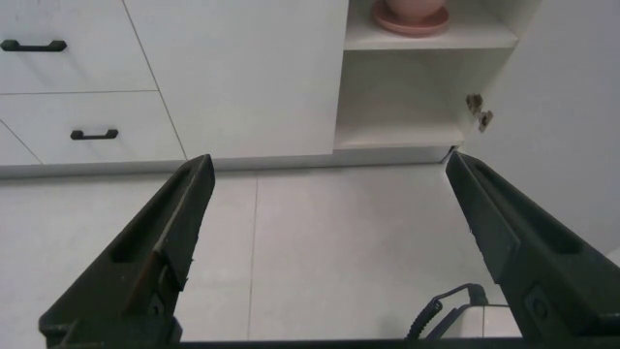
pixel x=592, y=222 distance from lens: 58.7 cm
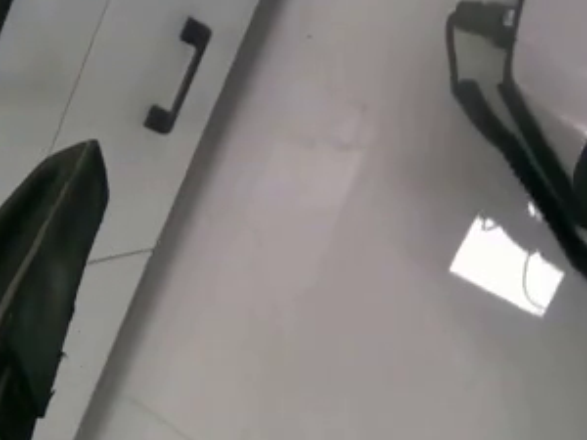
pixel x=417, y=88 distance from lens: 72.0 cm
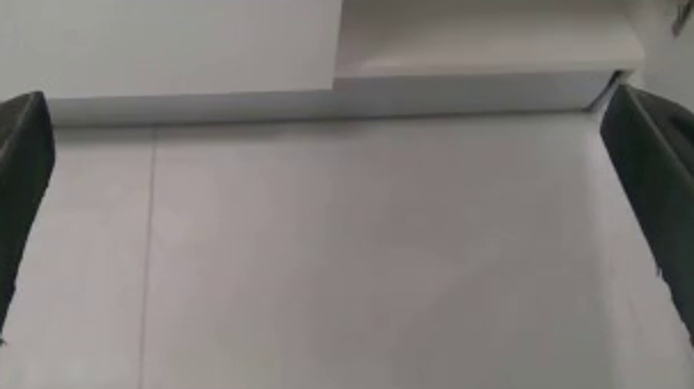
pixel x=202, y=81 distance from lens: 83.6 cm
